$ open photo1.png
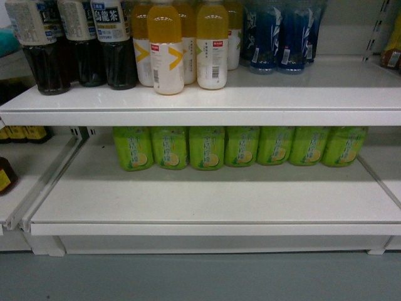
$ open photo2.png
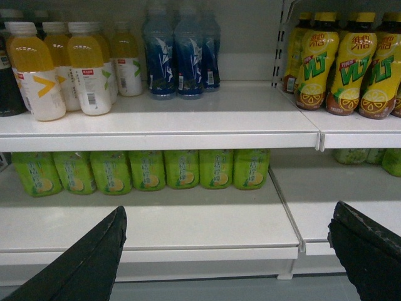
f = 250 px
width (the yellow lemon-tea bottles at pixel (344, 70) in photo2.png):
6.5 cm
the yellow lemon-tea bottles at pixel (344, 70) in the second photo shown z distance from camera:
53.0 cm
